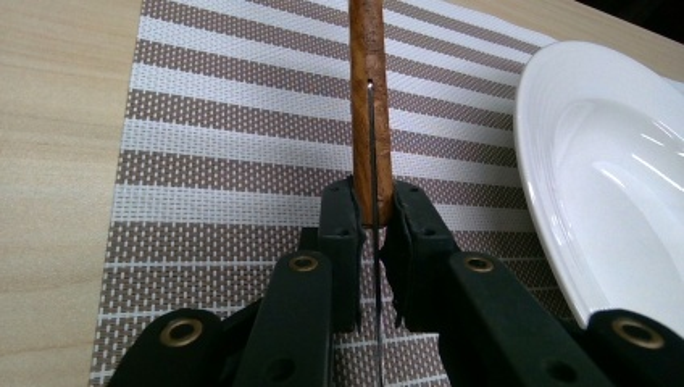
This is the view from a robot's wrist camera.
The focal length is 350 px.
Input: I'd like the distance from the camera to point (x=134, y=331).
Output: 0.09 m
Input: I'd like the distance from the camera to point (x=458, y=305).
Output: 0.07 m
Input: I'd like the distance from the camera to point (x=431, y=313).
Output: 0.08 m
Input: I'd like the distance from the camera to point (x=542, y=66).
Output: 0.15 m
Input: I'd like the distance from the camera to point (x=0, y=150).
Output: 0.09 m
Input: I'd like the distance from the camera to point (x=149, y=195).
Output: 0.10 m
